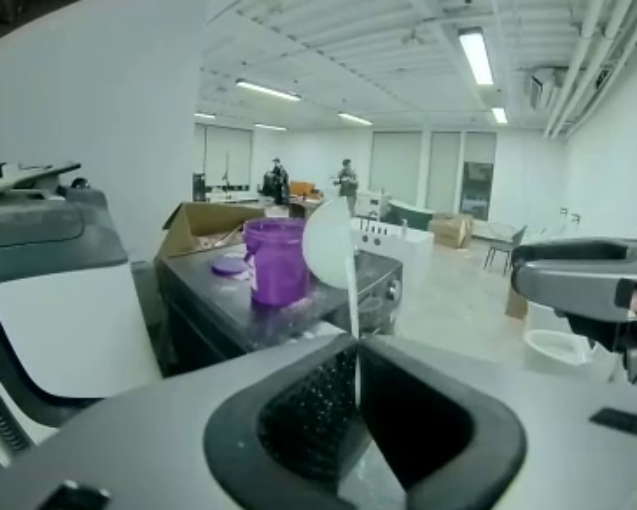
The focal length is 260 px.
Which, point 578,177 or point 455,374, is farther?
point 578,177

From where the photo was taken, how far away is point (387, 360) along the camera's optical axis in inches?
3.66

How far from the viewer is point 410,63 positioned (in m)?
2.705

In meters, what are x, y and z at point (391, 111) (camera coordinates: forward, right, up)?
(4.336, 1.336, 2.671)

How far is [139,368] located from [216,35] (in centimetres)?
344.7

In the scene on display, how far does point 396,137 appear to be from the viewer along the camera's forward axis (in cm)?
489.3

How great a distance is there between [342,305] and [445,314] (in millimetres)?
2456

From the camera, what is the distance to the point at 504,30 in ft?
4.924

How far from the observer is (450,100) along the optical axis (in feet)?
12.328

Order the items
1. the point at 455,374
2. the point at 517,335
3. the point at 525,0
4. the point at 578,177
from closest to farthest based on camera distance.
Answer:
the point at 455,374, the point at 525,0, the point at 517,335, the point at 578,177

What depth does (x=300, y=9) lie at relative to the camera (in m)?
1.820

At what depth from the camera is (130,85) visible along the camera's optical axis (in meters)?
1.170

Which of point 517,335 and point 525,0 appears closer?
point 525,0

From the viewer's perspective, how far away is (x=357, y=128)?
15.731ft

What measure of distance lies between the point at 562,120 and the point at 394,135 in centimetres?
314.2

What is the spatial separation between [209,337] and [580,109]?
15.241ft

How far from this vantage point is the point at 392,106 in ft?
14.067

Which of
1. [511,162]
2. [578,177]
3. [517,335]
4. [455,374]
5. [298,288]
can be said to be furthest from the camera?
[511,162]

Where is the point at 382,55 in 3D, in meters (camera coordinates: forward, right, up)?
(2.588, 0.743, 2.425)

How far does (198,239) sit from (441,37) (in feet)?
8.085

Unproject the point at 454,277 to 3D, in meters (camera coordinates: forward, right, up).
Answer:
(3.568, 1.942, -0.382)

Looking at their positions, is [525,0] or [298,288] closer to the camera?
[298,288]

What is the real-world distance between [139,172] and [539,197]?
5.723m
